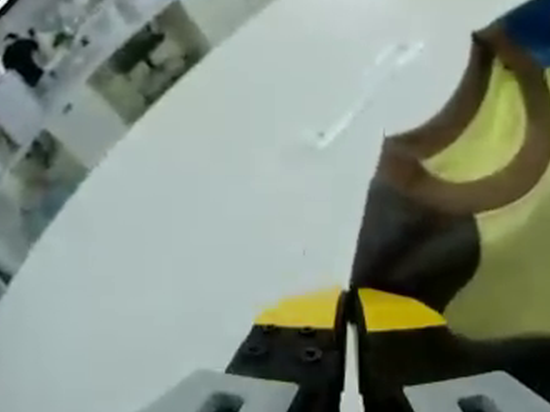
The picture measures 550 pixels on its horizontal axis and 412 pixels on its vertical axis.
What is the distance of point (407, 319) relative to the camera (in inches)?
3.52

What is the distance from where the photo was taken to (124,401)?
0.46m

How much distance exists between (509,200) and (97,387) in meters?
0.64

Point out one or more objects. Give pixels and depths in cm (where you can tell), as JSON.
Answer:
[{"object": "garment", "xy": [549, 199]}, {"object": "white table", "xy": [215, 199], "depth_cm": 58.4}]

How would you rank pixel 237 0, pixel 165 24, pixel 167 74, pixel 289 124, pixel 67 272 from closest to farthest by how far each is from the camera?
pixel 289 124 < pixel 67 272 < pixel 237 0 < pixel 165 24 < pixel 167 74

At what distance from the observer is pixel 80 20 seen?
4.15m

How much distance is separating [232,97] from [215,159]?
0.577 ft

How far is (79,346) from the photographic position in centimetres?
57.6

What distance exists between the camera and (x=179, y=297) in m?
0.51

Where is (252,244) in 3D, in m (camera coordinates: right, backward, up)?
(-0.032, -0.494, -0.054)

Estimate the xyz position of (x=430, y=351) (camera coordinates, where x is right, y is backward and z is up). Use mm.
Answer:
(35, -74, -36)

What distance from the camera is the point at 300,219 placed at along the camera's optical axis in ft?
1.55

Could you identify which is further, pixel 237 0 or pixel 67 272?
pixel 237 0

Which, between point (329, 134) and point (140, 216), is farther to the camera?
point (140, 216)

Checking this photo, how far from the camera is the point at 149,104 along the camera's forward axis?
2.97m

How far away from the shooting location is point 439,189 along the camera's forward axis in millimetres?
144

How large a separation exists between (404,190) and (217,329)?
376mm

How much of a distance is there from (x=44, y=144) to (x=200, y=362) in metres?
4.42
